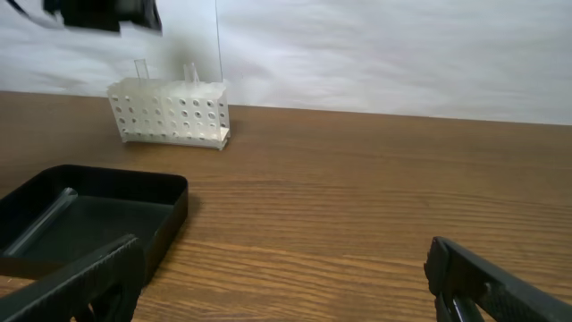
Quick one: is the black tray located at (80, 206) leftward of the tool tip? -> yes
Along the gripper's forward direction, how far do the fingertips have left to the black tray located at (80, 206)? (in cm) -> 21.0 cm
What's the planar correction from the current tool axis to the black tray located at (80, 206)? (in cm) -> left 25.3 cm and down 14.0 cm
